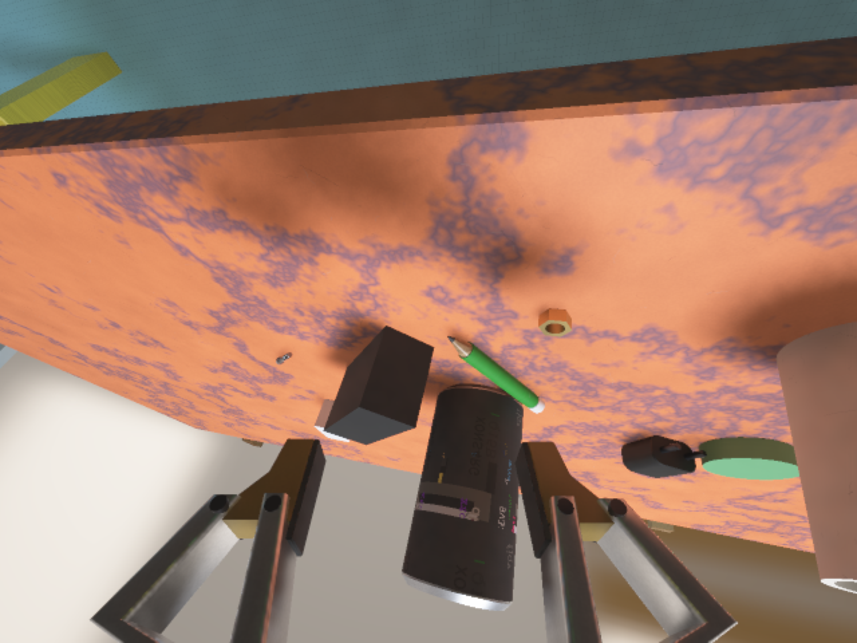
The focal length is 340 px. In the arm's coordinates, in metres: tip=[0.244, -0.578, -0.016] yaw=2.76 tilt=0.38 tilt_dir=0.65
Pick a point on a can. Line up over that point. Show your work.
Can: pixel (468, 500)
Spot straight below the gripper: (455, 289)
Gap right in the image ≈ 0.028 m
Gap up in the image ≈ -0.097 m
Image right, in the arm's axes = (cos(yaw), sin(yaw)) = (cos(2.76), sin(2.76)) = (-0.928, 0.372)
Image up, in the arm's axes = (-sin(yaw), cos(yaw)) = (-0.372, -0.928)
Move = gap right × image right + gap up × image up = 0.028 × (-0.928, 0.372) + (-0.097) × (-0.372, -0.928) = (0.010, 0.100) m
Goal = tip + move = (0.244, -0.578) + (0.010, 0.100) = (0.254, -0.478) m
Distance to move = √(0.010² + 0.100²) = 0.100 m
Lined up to begin with (within 0.02 m)? 0.100 ≥ 0.02, so no
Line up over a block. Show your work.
Block: pixel (382, 389)
Spot straight below the gripper: (455, 289)
Gap right in the image ≈ -0.030 m
Gap up in the image ≈ -0.049 m
Image right, in the arm's axes = (cos(yaw), sin(yaw)) = (cos(2.76), sin(2.76)) = (-0.928, 0.372)
Image up, in the arm's axes = (-sin(yaw), cos(yaw)) = (-0.372, -0.928)
Move = gap right × image right + gap up × image up = -0.030 × (-0.928, 0.372) + (-0.049) × (-0.372, -0.928) = (0.046, 0.034) m
Goal = tip + move = (0.244, -0.578) + (0.046, 0.034) = (0.290, -0.544) m
Distance to move = √(0.046² + 0.034²) = 0.057 m
Lined up to begin with (within 0.02 m)? 0.057 ≥ 0.02, so no
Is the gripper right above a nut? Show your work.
Nut: pixel (555, 316)
Spot straight below the gripper: (455, 289)
Gap right in the image ≈ 0.046 m
Gap up in the image ≈ -0.001 m
Image right, in the arm's axes = (cos(yaw), sin(yaw)) = (cos(2.76), sin(2.76)) = (-0.928, 0.372)
Image up, in the arm's axes = (-sin(yaw), cos(yaw)) = (-0.372, -0.928)
Move = gap right × image right + gap up × image up = 0.046 × (-0.928, 0.372) + (-0.001) × (-0.372, -0.928) = (-0.042, 0.018) m
Goal = tip + move = (0.244, -0.578) + (-0.042, 0.018) = (0.202, -0.560) m
Distance to move = √((-0.042)² + 0.018²) = 0.046 m
Lined up (within 0.02 m)? 0.046 ≥ 0.02, so no
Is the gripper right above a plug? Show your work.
Plug: pixel (659, 457)
Spot straight below the gripper: (455, 289)
Gap right in the image ≈ 0.160 m
Gap up in the image ≈ -0.125 m
Image right, in the arm's axes = (cos(yaw), sin(yaw)) = (cos(2.76), sin(2.76)) = (-0.928, 0.372)
Image up, in the arm's axes = (-sin(yaw), cos(yaw)) = (-0.372, -0.928)
Move = gap right × image right + gap up × image up = 0.160 × (-0.928, 0.372) + (-0.125) × (-0.372, -0.928) = (-0.102, 0.176) m
Goal = tip + move = (0.244, -0.578) + (-0.102, 0.176) = (0.142, -0.402) m
Distance to move = √((-0.102)² + 0.176²) = 0.203 m
Lined up (within 0.02 m)? 0.203 ≥ 0.02, so no
